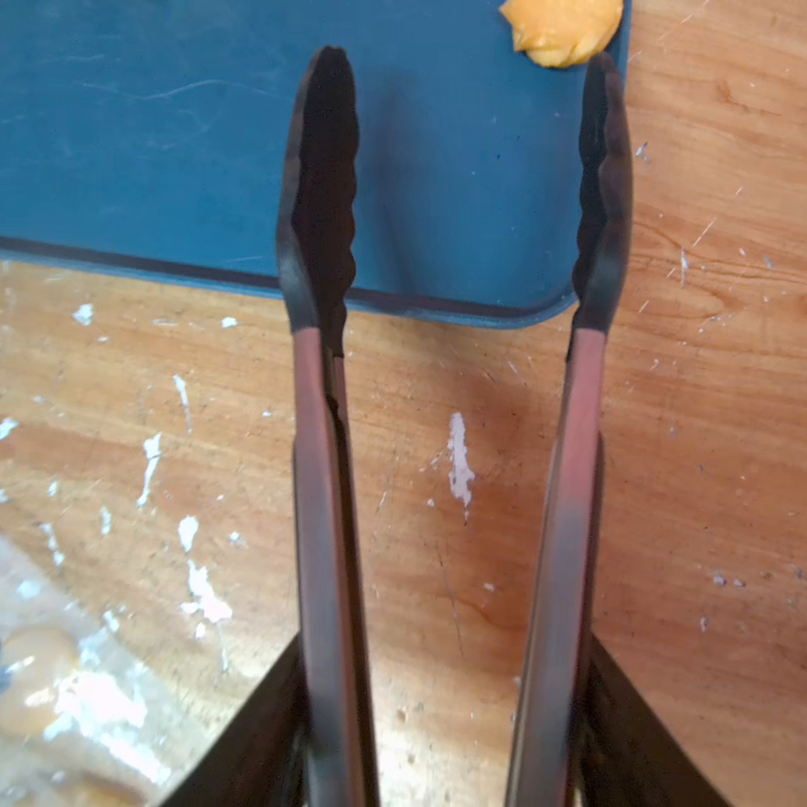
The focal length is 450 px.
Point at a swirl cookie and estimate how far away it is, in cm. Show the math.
Pixel: (560, 27)
Edges: (512, 34), (615, 34)
Apparent size = 615 - 512 = 103 px
Physical size ~ 3.5 cm
Depth = focal length * physical size / apparent size = 450 * 3.5 / 103 = 15.3 cm
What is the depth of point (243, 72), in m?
0.17
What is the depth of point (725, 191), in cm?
17.1
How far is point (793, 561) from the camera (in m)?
0.15
